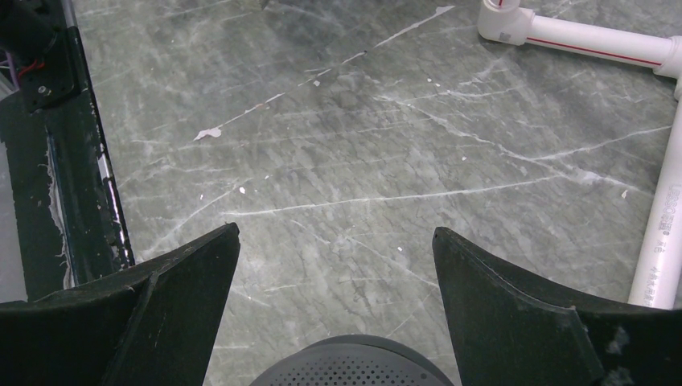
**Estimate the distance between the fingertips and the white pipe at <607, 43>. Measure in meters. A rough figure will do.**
0.34 meters.

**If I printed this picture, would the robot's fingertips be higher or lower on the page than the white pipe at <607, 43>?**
Lower.

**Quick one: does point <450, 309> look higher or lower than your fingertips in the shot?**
Lower.

